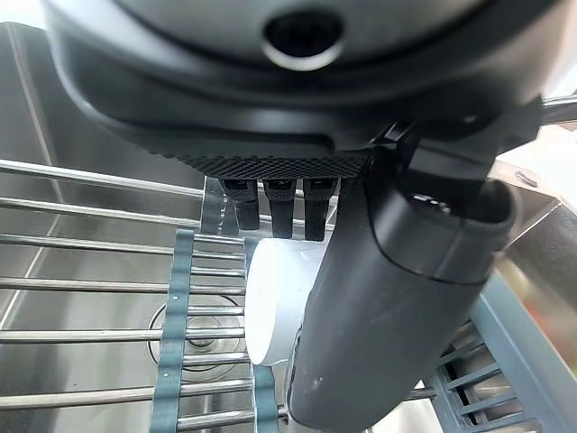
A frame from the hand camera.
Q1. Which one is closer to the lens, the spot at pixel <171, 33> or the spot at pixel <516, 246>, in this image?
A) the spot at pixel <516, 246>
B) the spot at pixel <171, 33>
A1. B

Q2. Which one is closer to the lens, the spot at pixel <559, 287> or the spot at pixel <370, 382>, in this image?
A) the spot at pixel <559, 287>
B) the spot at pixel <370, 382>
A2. B

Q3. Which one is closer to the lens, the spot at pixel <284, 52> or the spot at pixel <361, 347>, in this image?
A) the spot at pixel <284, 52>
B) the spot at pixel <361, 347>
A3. A

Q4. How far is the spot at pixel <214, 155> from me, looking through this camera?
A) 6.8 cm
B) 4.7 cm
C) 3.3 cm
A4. A

